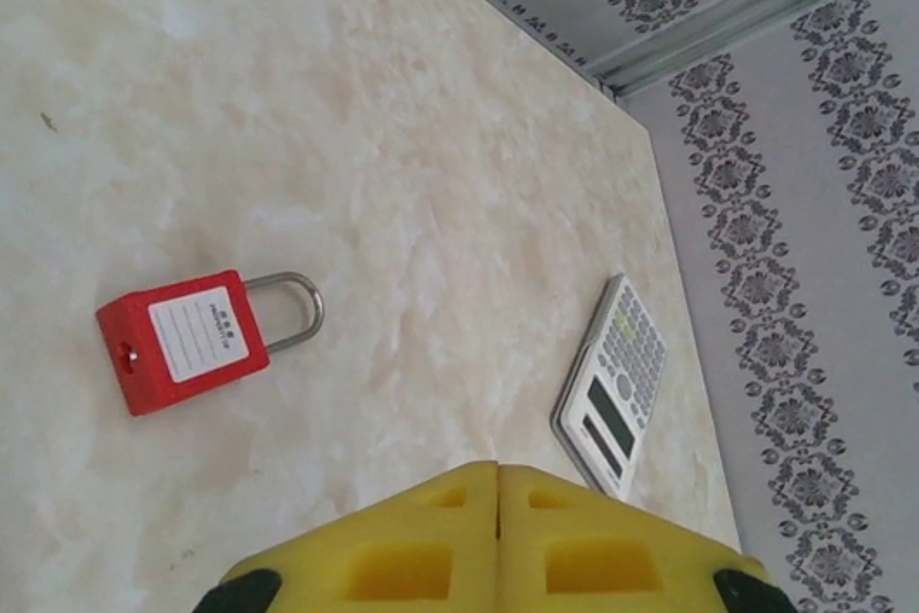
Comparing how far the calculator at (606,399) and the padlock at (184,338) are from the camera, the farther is the calculator.
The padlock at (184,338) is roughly 4 centimeters across.
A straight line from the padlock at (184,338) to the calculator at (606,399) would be 30 centimeters long.
